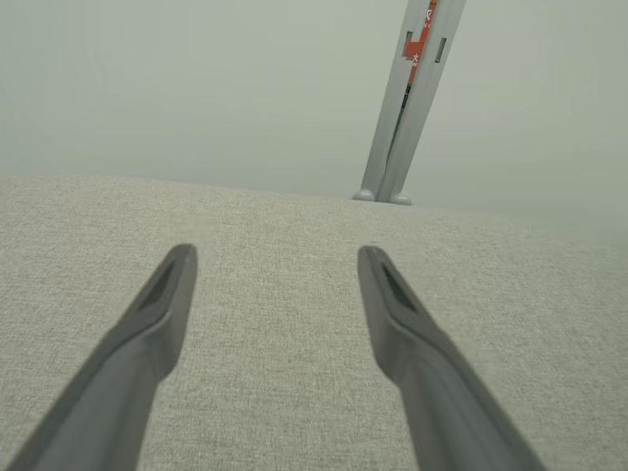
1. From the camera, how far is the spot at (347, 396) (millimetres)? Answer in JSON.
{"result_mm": 209}
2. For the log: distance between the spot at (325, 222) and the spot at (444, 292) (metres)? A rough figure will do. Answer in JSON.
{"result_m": 0.12}
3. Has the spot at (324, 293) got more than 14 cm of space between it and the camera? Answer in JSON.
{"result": true}
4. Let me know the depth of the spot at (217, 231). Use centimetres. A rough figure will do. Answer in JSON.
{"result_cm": 31}
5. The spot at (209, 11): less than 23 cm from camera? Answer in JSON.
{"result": false}
